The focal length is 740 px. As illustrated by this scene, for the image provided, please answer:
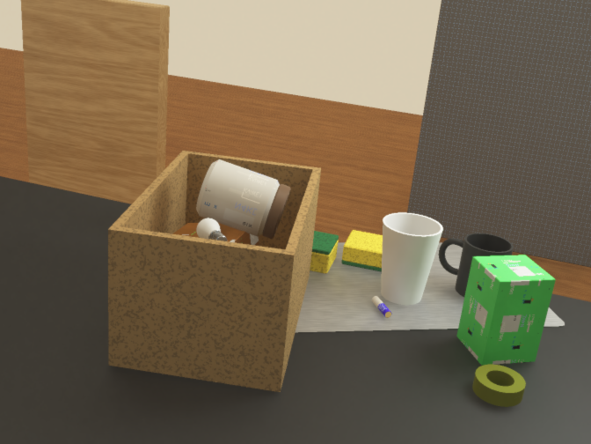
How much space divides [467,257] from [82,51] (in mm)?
2091

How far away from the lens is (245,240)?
3.070 feet

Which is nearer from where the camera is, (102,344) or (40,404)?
(40,404)

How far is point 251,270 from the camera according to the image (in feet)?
2.570

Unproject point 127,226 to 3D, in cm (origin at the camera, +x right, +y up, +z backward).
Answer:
(-18.5, -0.5, -82.0)

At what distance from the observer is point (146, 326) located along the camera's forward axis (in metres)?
0.826

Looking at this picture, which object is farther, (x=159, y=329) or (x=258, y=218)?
(x=258, y=218)

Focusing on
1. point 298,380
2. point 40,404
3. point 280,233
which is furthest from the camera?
point 280,233

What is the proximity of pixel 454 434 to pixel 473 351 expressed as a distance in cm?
17.3

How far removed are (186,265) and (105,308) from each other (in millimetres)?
234

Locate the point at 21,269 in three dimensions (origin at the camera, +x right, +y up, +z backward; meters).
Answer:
(-0.389, -0.067, -1.051)

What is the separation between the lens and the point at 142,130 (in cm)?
279.5

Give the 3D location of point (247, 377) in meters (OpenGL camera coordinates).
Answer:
(-0.054, -0.174, -0.834)

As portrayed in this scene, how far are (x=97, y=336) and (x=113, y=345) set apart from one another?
0.254ft

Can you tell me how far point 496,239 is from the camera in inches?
43.83

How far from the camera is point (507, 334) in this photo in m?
0.921

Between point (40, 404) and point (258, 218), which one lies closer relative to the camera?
point (40, 404)

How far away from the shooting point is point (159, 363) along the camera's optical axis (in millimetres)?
842

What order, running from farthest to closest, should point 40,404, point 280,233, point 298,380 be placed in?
point 280,233
point 298,380
point 40,404

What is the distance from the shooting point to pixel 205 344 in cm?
82.5

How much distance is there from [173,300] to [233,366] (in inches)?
3.95

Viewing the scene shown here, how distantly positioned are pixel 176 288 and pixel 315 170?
31.4 centimetres

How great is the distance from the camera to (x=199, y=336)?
822mm
